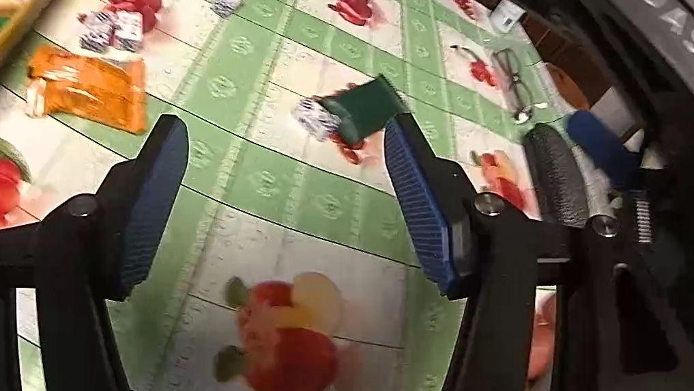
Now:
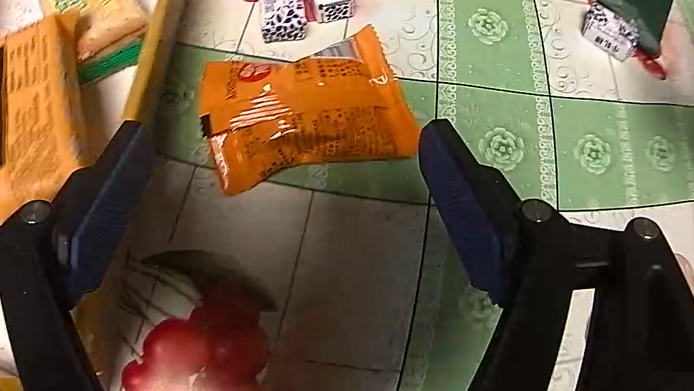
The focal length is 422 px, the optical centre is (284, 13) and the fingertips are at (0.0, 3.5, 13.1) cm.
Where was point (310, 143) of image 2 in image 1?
[81, 102]
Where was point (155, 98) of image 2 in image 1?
[9, 48]
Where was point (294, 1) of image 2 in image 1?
[105, 29]
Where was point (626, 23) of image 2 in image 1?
[328, 116]
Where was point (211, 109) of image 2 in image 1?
[34, 63]
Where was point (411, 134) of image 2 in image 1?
[141, 122]
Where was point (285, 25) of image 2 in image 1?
[94, 40]
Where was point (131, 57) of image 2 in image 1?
[2, 23]
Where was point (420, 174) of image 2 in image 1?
[137, 145]
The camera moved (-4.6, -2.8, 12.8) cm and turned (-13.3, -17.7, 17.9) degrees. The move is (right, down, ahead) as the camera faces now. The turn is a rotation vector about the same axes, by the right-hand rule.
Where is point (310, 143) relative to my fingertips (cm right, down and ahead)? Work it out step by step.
In image 1: (81, 102)
Lens distortion: too large to triangulate
Estimated depth: about 15.4 cm
Right of the camera: about 1.0 cm
Down from the camera: about 4.9 cm
Offset = (right, down, depth) - fingertips = (1.0, 4.9, 15.4) - (0.0, 3.5, 13.1) = (1.0, 1.4, 2.3) cm
Would closing now pinch that exact spot? no
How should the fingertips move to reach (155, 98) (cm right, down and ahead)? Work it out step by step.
In image 1: (9, 48)
Lens distortion: too large to triangulate
Estimated depth: about 16.1 cm
Right of the camera: about -5.2 cm
Down from the camera: about 3.4 cm
Offset = (right, down, depth) - fingertips = (-5.2, 3.4, 16.1) - (0.0, 3.5, 13.1) = (-5.2, -0.1, 3.0) cm
Would closing now pinch that exact spot? no
